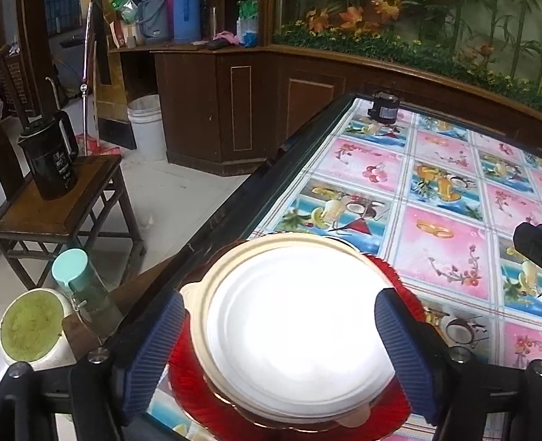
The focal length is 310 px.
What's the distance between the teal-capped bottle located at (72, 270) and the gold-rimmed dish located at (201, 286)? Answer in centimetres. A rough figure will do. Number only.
28
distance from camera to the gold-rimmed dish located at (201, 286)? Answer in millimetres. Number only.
206
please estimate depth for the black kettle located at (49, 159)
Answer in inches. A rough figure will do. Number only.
29
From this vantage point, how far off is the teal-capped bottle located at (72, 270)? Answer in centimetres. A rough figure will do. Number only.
37
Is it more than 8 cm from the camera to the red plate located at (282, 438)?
yes
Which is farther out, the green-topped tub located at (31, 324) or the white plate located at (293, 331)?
green-topped tub
